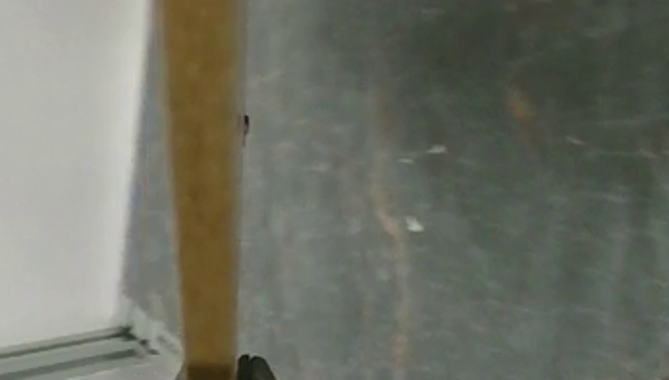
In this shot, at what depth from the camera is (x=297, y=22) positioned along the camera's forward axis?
569mm

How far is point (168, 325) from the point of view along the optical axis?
0.718 meters

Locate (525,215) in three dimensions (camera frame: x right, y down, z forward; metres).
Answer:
(0.098, 0.014, 0.451)

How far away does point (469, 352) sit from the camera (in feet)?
1.578

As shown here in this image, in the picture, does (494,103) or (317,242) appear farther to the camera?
(317,242)

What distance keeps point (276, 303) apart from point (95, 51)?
27.7cm

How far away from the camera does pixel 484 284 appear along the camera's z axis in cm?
47.2

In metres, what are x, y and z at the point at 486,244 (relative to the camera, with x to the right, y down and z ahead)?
(0.082, 0.031, 0.469)

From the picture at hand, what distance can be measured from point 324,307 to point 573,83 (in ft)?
0.738

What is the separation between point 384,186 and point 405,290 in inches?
2.56

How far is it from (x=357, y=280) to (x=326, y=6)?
0.577ft

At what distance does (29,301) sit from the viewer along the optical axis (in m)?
0.735

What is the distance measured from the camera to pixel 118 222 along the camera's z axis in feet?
2.515

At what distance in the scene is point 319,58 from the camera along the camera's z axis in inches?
21.90

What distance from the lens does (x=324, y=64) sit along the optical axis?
55.3 cm

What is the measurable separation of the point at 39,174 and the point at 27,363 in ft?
0.578

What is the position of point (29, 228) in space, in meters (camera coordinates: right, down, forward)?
(-0.271, 0.033, 0.714)

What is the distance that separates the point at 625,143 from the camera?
0.411 m

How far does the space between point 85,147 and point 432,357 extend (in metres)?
0.385
